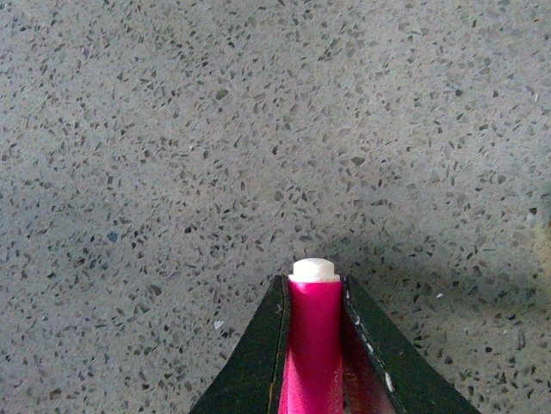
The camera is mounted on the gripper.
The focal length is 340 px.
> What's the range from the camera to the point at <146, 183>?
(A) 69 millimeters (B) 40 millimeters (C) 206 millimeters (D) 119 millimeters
D
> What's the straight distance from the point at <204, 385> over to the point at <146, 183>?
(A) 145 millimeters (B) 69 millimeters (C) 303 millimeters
B
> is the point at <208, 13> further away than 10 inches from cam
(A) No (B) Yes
A
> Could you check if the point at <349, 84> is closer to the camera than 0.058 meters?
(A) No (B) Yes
A
